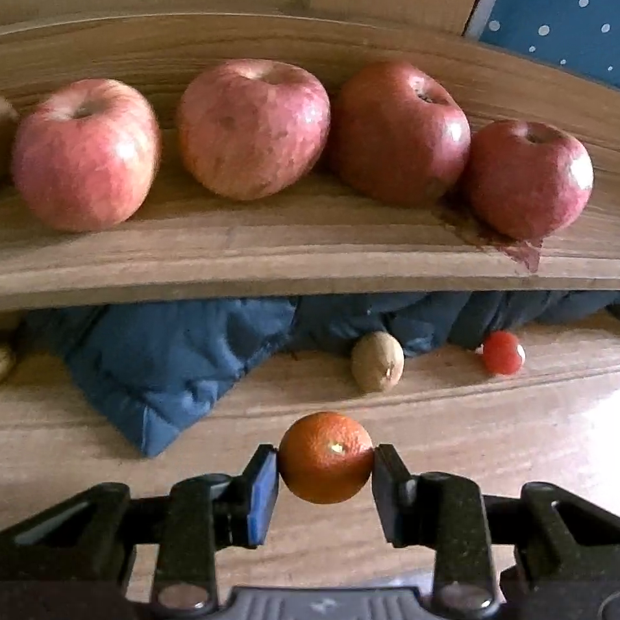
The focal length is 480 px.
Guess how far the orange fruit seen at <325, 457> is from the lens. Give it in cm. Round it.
14

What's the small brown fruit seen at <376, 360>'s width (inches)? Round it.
1

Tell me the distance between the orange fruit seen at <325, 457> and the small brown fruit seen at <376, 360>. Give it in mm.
100

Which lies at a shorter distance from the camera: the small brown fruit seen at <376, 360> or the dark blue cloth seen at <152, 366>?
dark blue cloth

